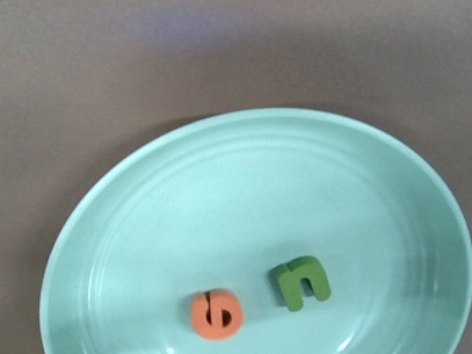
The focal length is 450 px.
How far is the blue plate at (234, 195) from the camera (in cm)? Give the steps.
True span ≈ 19.3 cm
Edge pixels: (47, 353), (465, 225)
Span in pixels = sqrt((465 - 47)^2 + (353 - 225)^2) = 437 px
Depth = focal length * true span / span in pixels = 450 * 19.3 / 437 = 19.9 cm
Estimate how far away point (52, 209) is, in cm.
19.7
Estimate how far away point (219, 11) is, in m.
0.17
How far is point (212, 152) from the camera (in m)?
0.19
